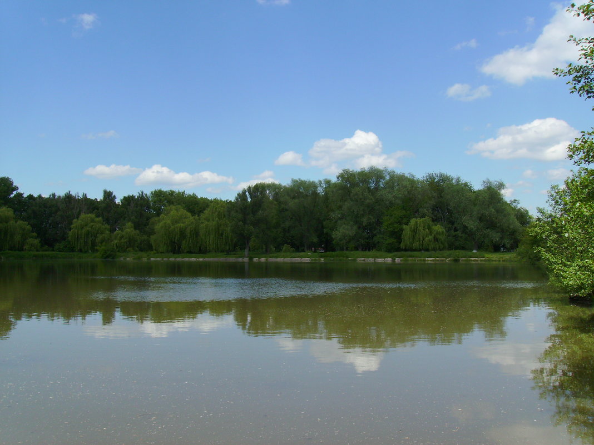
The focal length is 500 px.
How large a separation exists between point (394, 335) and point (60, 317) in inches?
372

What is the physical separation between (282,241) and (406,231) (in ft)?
64.9

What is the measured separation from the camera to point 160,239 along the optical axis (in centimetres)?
7038

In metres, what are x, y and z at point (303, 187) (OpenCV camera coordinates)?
(1.02, -5.14, 73.19)

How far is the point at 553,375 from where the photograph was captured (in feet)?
26.6

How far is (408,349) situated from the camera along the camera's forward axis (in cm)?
1007

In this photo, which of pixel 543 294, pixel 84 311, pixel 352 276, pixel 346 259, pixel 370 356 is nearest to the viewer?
pixel 370 356

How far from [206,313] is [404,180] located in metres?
56.0

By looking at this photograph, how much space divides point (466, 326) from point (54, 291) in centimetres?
1791

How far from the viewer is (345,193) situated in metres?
67.9

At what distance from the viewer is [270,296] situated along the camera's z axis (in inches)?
809

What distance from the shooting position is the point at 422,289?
77.0ft

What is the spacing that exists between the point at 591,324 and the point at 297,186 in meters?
61.2

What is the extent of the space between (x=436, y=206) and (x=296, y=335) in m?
61.8

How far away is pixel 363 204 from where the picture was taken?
217 ft

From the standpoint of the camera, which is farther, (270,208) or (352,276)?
(270,208)

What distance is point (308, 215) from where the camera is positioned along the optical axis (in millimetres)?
70000

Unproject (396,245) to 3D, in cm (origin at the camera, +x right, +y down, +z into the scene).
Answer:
(1292, 297, 6488)

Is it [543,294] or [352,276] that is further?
[352,276]

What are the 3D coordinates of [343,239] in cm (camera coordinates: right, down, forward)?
(611, 224, 6481)

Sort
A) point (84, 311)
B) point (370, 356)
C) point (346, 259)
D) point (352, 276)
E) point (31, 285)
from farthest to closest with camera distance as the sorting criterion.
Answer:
1. point (346, 259)
2. point (352, 276)
3. point (31, 285)
4. point (84, 311)
5. point (370, 356)

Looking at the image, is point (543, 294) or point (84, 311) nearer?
point (84, 311)

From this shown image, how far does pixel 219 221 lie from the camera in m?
68.1
